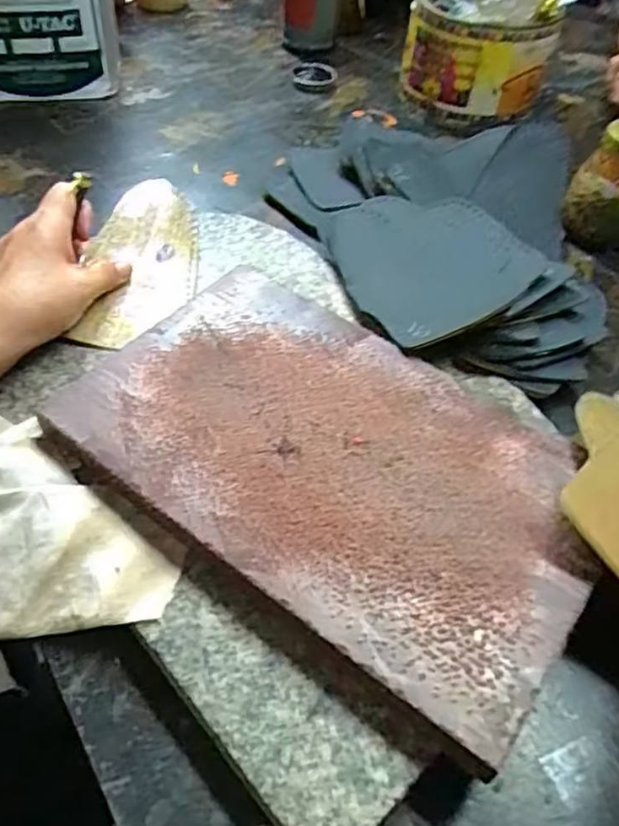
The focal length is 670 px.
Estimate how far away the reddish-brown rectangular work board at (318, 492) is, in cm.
36.7
